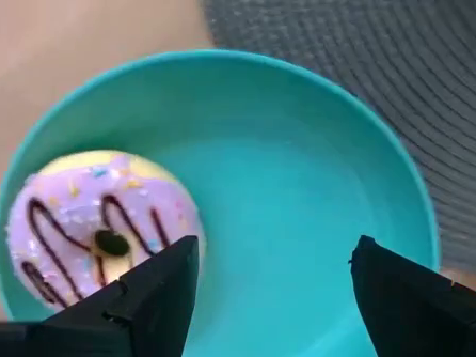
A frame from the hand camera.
- Whether the pink donut at (97, 232) is to the gripper's right. True or false?
= false
- How far ahead of your fingertips is the pink donut at (97, 232), counting only the way the gripper faces, in centimeters?
= 2.4
